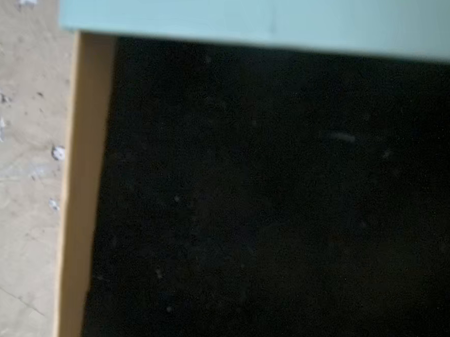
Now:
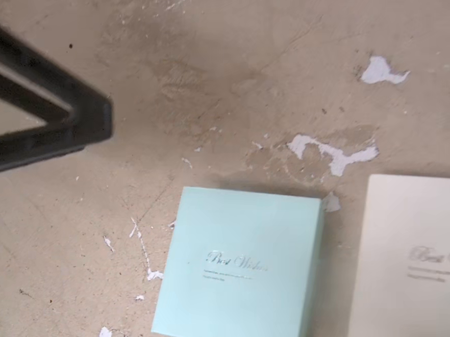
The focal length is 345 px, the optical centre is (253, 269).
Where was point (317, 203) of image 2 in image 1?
out of view
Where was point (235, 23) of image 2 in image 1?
out of view
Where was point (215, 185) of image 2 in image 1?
out of view
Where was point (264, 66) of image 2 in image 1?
out of view
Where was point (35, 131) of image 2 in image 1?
moved
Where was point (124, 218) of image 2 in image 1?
out of view
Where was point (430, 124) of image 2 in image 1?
out of view
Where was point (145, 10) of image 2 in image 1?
out of view
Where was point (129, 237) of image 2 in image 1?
out of view
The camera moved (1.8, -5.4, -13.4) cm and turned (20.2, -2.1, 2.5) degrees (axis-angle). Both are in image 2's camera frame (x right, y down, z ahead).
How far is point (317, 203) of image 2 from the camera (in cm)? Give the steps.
In image 1: out of view, so can't triangulate
Depth by eye ≈ 20.4 cm
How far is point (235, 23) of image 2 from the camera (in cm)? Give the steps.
In image 1: out of view, so can't triangulate
Depth by eye ≈ 29.1 cm
